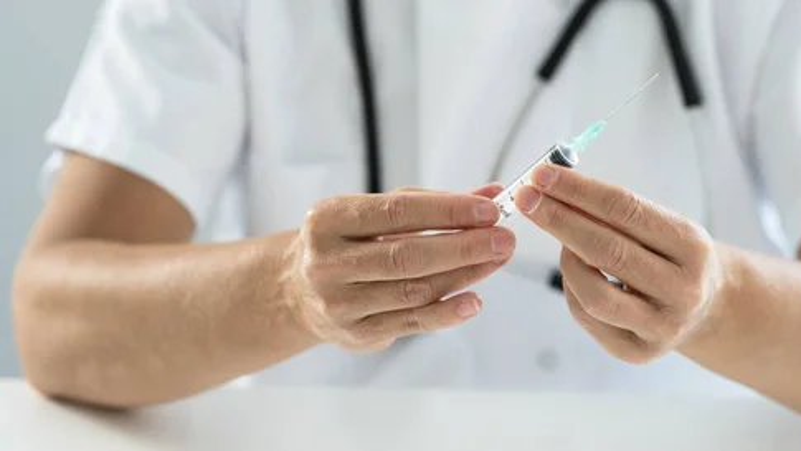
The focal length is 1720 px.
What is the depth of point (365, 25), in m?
1.267
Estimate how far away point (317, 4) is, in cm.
126.0
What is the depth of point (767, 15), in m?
1.243
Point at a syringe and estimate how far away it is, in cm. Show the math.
Position in the image: (560, 156)
Endpoints: (499, 207), (659, 73)
Apparent size = sqrt((659 - 499)**2 + (207 - 73)**2) = 209 px
True size ~ 11.5 cm
Distance = focal length * true size / apparent size = 1720 * 11.5 / 209 = 94.6 cm
